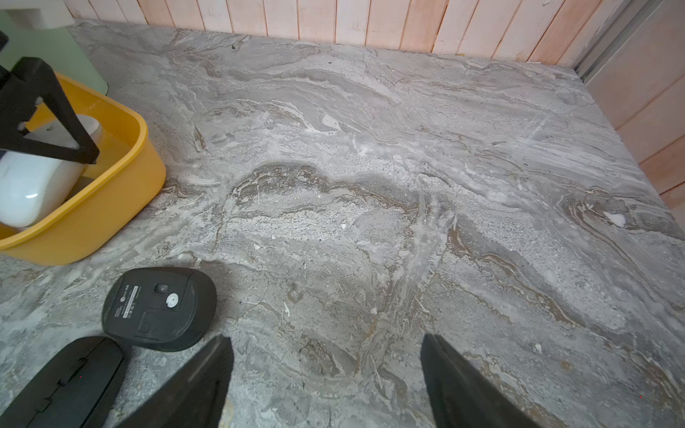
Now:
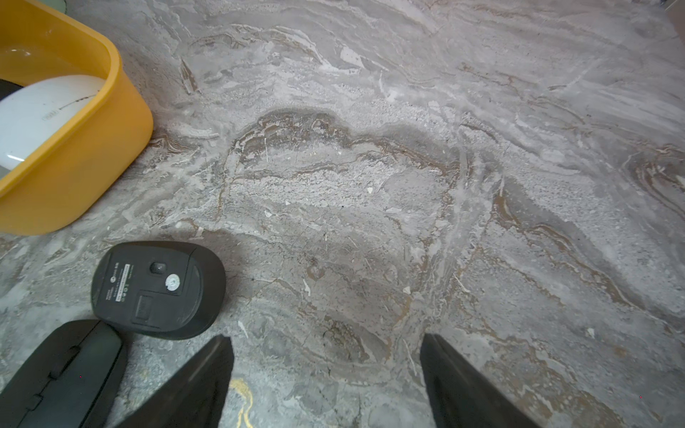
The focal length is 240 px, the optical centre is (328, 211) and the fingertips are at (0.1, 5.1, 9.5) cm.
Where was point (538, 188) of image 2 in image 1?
[486, 223]
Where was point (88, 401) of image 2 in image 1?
[89, 406]
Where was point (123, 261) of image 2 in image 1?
[133, 284]
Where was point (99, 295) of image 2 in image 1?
[109, 313]
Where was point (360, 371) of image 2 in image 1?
[331, 384]
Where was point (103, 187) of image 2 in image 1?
[120, 226]
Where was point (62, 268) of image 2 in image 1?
[78, 294]
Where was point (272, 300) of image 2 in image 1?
[256, 320]
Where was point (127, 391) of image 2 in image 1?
[121, 404]
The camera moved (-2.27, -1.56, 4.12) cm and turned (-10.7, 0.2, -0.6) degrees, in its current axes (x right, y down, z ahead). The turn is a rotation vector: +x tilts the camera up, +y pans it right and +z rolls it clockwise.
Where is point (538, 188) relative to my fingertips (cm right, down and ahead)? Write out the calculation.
In image 1: (486, 223)
Lens distortion: small
Corrected for the turn = (486, 223) rotated by (10.7, -0.2, 0.6) degrees = (486, 180)
Shift in x = 486 − 538 = -52 px
Pixels from centre = 486 − 328 = 158 px
Depth = (focal length × move right − pixels from centre × move ahead) / shift = (240 × (-2.27) − 158 × 4.12) / (-52) = (-544.8 − 650.96) / (-52) = -1195.76 / (-52) = 23.0 cm
Right of the camera ≈ 20.3 cm
Down from the camera ≈ -2.0 cm
Offset = (right, down, depth) − fingertips = (20.3, -2.0, 23.0) − (0.1, 5.1, 9.5) = (20.2, -7.1, 13.5) cm
Between the fingers? no
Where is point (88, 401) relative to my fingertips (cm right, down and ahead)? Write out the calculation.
In image 1: (89, 406)
Lens distortion: small
Corrected for the turn = (89, 406) rotated by (10.7, -0.2, 0.6) degrees = (114, 339)
Shift in y = 339 − 401 = -62 px
Pixels from centre = 339 − 211 = 128 px
Depth = (focal length × move down − pixels from centre × move ahead) / shift = (240 × (-1.56) − 128 × 4.12) / (-62) = (-374.4 − 527.36) / (-62) = -901.76 / (-62) = 14.5 cm
Right of the camera ≈ -14.6 cm
Down from the camera ≈ 10.8 cm
Offset = (right, down, depth) − fingertips = (-14.6, 10.8, 14.5) − (0.1, 5.1, 9.5) = (-14.7, 5.7, 5.0) cm
Between the fingers? no
